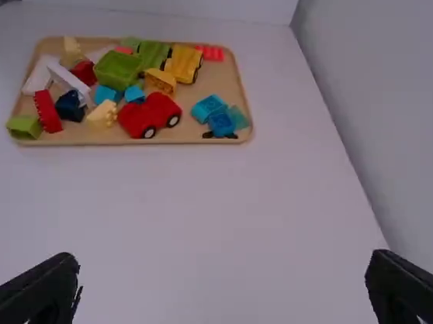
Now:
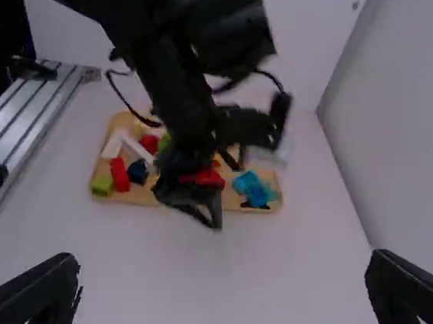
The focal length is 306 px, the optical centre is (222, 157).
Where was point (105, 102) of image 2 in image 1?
[28, 26]
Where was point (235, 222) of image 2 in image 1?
[195, 156]
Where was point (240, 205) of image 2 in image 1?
[202, 135]
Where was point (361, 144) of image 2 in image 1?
[343, 55]
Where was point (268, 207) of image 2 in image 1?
[235, 136]
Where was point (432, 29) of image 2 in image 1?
out of view
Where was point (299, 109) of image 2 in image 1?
[271, 24]
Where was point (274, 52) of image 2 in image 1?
moved
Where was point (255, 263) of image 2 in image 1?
[221, 201]
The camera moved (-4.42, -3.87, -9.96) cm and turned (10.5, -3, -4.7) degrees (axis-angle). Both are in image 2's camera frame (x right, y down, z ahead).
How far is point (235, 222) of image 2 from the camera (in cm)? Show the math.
Same point in image 1: (195, 156)
Lens distortion: small
With the camera's turn undone = (195, 156) rotated by (-10.5, 3, 4.7) degrees = (209, 211)
Shift in x = 209 - 235 = -26 px
Pixels from centre = 209 - 222 = -13 px
Depth = (focal length * move right - pixels from centre * move ahead) / shift = (306 * (-4.42) - (-13) * (-9.96)) / (-26) = (-1352.52 - 129.48) / (-26) = -1482 / (-26) = 57.0 cm
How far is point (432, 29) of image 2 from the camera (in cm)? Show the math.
Same point in image 1: out of view, so can't triangulate
Estimated depth ~ 53.4 cm
